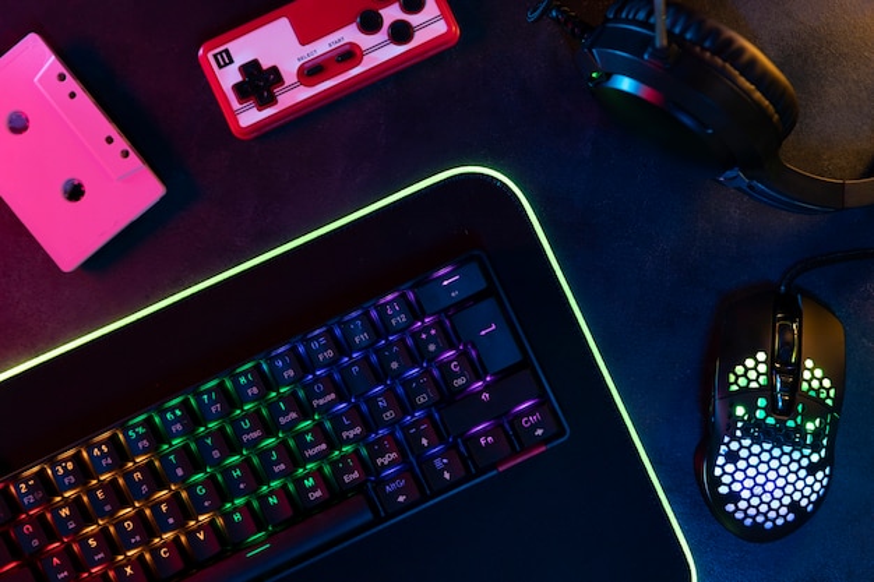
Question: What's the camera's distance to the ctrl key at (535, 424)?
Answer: Approx. 60.2 cm.

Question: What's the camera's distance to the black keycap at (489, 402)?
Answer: Approx. 60.0 cm.

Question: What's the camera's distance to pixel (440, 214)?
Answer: Approx. 62.5 cm.

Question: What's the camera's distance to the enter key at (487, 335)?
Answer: Approx. 59.7 cm.

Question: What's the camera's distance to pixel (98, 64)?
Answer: Approx. 62.3 cm.

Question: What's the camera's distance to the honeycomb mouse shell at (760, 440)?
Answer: Approx. 61.6 cm.

